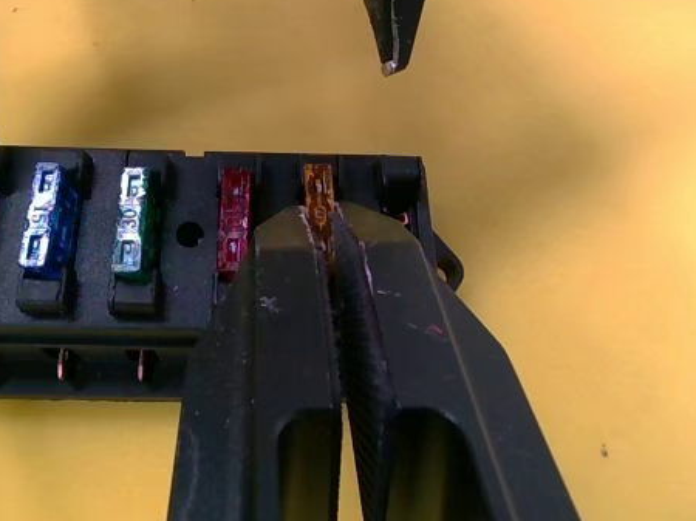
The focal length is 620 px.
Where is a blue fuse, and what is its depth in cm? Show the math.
Pixel: (54, 204)
Edges: (42, 277), (60, 166)
Size in pixels = sqrt((60 - 42)**2 + (277 - 166)**2) = 112 px
Physical size ~ 2.1 cm
Depth = focal length * physical size / size in pixels = 620 * 2.1 / 112 = 11.6 cm
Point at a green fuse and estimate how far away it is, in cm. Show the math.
Pixel: (133, 252)
Edges: (131, 279), (143, 167)
Size in pixels = sqrt((143 - 131)**2 + (279 - 167)**2) = 113 px
Physical size ~ 2.1 cm
Depth = focal length * physical size / size in pixels = 620 * 2.1 / 113 = 11.5 cm
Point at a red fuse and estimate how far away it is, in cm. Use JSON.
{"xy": [237, 181], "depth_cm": 11.8}
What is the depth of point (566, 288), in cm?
13.9
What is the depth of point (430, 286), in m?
0.072
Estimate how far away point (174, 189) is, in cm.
12.1
